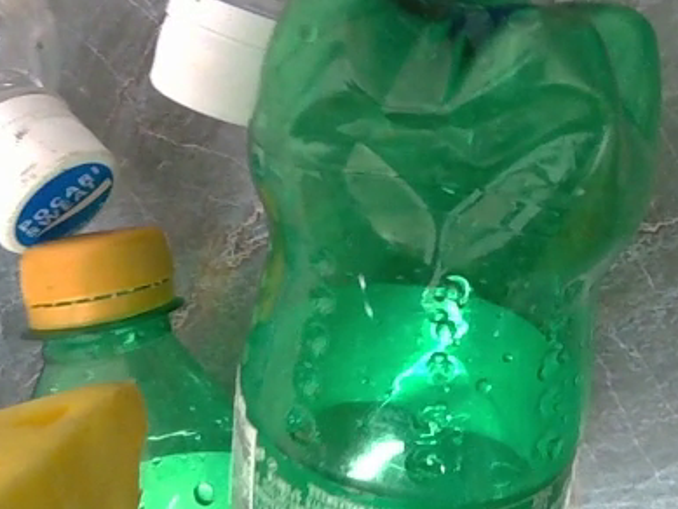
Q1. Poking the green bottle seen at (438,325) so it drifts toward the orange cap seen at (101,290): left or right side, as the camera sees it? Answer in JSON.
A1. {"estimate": "right"}

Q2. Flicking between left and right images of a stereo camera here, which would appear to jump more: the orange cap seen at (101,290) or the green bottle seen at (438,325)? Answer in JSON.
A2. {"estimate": "the green bottle"}

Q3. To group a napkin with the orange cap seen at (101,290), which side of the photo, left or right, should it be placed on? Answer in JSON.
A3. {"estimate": "left"}

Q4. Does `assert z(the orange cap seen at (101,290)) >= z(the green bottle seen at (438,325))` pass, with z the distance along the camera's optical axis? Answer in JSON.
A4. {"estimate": "yes"}

